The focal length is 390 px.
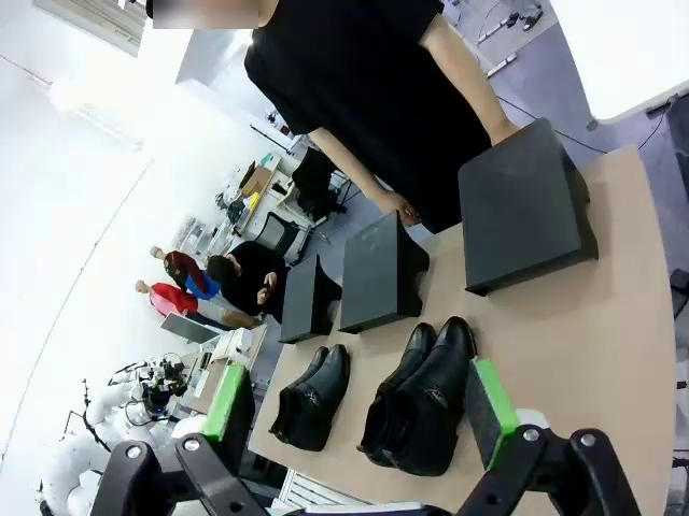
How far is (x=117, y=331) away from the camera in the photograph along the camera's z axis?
445.4cm

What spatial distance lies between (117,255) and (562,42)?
5625 millimetres

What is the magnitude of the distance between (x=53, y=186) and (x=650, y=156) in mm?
6465

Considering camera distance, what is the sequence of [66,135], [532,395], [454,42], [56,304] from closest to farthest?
[532,395] → [454,42] → [56,304] → [66,135]

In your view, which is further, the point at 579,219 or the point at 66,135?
the point at 66,135

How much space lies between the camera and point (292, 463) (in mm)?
896

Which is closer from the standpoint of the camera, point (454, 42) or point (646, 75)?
point (646, 75)

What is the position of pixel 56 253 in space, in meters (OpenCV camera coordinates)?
(-3.902, -0.171, 4.248)

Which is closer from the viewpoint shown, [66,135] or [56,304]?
[56,304]

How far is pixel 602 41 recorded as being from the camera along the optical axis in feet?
2.15

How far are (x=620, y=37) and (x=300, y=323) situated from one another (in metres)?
1.14

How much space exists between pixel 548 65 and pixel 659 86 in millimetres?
2130

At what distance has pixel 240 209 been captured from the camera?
15.605 feet

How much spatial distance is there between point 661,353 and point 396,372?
0.42 m

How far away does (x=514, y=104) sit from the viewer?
91.38 inches

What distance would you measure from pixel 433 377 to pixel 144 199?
19.485 ft

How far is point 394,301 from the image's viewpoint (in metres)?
0.78

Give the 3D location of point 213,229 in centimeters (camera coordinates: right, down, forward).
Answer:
(-207.9, -57.5, 590.8)

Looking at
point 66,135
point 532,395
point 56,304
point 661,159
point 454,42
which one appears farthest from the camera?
point 66,135

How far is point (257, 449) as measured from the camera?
109.9cm

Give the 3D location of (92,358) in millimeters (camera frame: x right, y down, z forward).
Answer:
(-3173, 1165, 4069)

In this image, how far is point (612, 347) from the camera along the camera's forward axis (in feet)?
1.33

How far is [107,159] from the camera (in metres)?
5.09
